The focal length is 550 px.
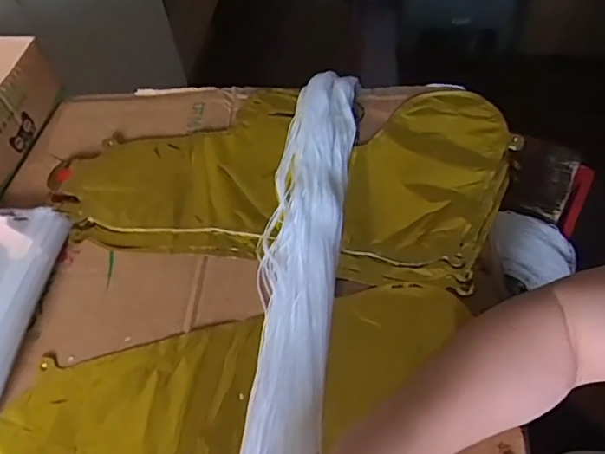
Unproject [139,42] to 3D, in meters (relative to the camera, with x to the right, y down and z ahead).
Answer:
(-0.409, -0.464, 1.379)

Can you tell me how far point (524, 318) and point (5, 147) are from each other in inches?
19.50

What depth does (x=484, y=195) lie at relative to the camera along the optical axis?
51.1 cm

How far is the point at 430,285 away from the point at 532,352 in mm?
114

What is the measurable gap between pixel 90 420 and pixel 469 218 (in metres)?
0.351

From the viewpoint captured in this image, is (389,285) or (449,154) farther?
(449,154)

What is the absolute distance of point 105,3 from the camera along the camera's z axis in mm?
1295

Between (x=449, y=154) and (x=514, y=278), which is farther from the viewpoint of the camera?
(x=514, y=278)

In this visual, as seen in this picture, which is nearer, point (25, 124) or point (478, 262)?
point (478, 262)

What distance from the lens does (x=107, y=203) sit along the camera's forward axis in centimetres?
51.9

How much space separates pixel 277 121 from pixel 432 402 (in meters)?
0.346

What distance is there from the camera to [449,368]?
1.151 feet

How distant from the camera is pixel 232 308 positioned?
1.459ft

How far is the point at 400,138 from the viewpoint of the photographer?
21.64 inches

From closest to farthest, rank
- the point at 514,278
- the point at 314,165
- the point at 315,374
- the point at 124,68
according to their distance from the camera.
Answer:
the point at 315,374
the point at 314,165
the point at 514,278
the point at 124,68

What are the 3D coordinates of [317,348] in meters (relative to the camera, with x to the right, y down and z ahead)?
(0.011, 0.088, 0.396)

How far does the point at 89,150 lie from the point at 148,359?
257mm

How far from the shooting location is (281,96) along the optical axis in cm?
59.9

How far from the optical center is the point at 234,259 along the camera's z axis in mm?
472

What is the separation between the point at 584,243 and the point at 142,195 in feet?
4.805

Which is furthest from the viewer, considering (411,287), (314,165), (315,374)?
(314,165)

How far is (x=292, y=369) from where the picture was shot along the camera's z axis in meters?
0.389

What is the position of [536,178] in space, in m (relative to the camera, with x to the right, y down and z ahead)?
(0.347, -0.073, 0.813)
